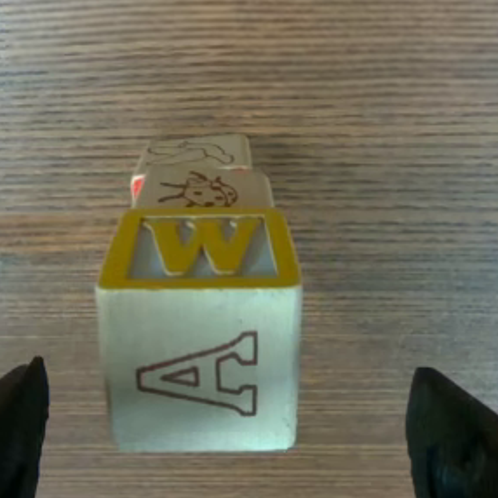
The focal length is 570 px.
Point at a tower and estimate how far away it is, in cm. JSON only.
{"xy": [195, 336], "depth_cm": 8.4}
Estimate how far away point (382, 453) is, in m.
0.21
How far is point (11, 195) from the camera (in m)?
0.17
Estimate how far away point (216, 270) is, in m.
0.09
